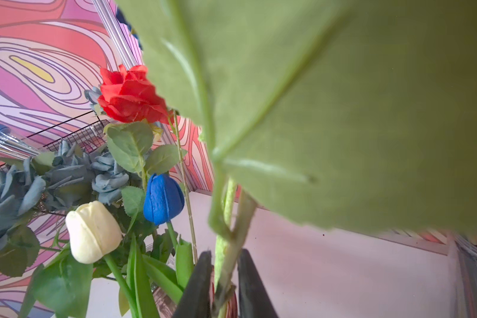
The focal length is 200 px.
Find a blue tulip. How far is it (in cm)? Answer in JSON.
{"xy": [165, 197], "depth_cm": 19.0}
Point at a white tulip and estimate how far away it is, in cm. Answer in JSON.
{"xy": [95, 235], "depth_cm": 16.6}
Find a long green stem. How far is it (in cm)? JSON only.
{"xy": [109, 260], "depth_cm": 18.3}
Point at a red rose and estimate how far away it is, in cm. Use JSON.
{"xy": [129, 100], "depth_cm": 20.3}
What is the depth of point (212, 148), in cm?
6.0
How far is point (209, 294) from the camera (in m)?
0.081
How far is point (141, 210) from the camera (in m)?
0.241
